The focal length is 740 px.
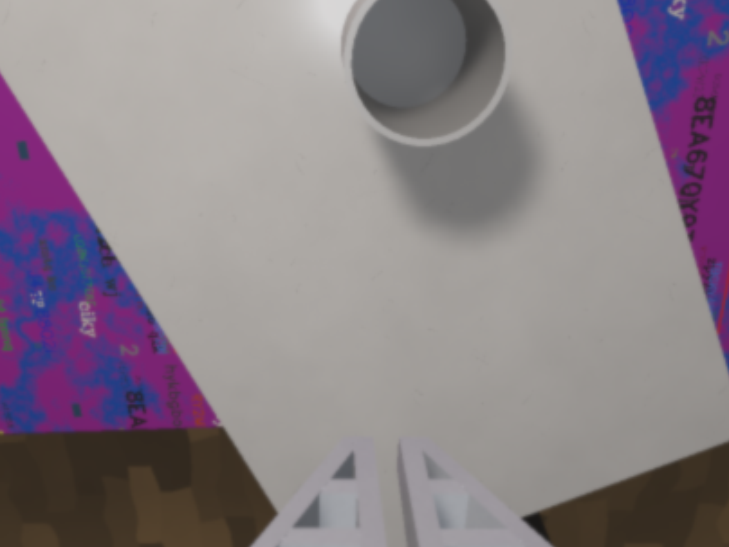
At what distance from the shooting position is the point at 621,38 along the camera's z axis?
0.41 meters

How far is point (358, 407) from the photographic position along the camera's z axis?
1.567ft

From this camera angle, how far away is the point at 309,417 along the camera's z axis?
479mm

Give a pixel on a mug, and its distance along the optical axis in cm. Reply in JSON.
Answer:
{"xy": [424, 44], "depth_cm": 40.1}

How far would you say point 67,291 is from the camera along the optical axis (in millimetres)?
443

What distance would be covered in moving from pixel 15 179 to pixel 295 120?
16.4 cm

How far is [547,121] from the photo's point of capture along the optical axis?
16.59 inches

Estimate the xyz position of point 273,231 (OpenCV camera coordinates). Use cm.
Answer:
(-5.3, -2.4, 43.5)

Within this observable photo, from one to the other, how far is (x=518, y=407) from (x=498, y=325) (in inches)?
2.37

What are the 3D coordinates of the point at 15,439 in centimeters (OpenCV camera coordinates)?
(-58.0, 27.5, 118.9)

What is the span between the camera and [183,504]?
1.25 metres

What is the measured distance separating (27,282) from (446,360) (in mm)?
261

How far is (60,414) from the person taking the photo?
47.2 centimetres

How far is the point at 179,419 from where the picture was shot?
0.48 m

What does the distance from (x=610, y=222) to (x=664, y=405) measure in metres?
0.13
